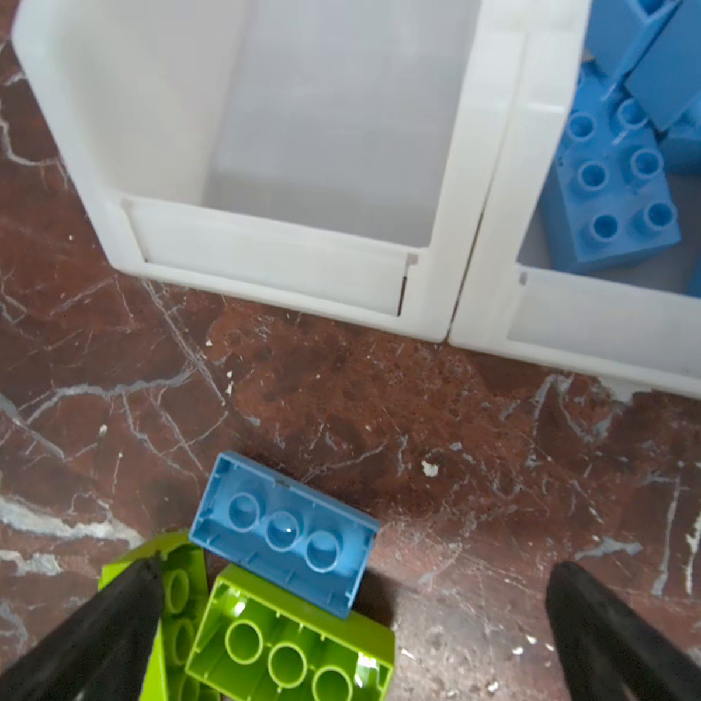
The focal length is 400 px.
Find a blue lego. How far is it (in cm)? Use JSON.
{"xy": [267, 524], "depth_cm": 14.5}
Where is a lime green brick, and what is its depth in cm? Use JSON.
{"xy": [186, 611], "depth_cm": 14.2}
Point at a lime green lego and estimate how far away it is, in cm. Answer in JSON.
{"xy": [271, 651], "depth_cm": 12.8}
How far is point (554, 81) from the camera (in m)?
0.077
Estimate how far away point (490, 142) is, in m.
0.083
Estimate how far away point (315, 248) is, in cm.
11.8
